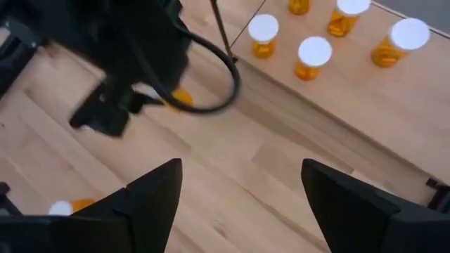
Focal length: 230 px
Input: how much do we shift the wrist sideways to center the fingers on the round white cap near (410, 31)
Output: 23.7 centimeters to the right
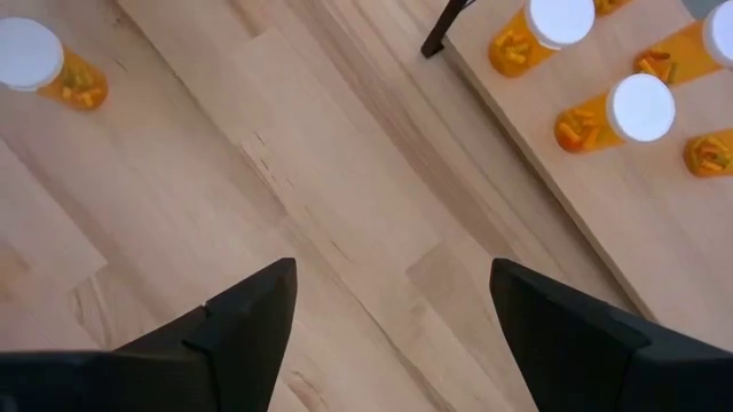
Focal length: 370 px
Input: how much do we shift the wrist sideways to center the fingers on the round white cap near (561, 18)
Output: 11.7 centimeters to the right
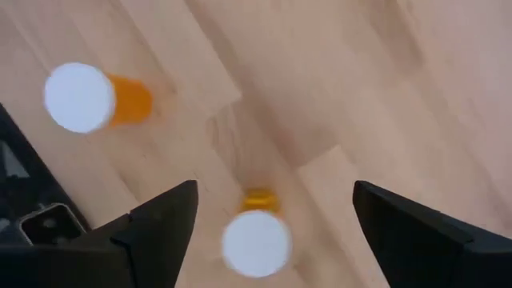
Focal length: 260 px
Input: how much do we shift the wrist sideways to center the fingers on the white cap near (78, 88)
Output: 12.4 centimeters to the left
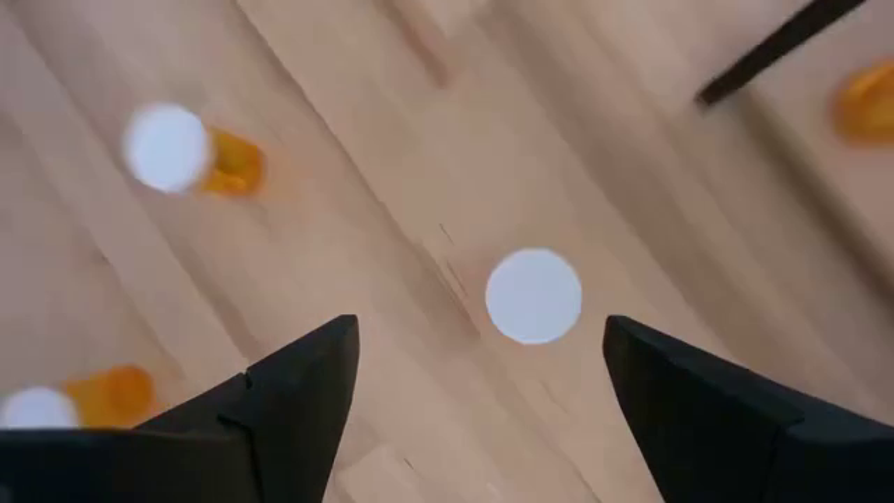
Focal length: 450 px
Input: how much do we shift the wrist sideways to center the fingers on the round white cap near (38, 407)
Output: 24.1 centimeters to the left
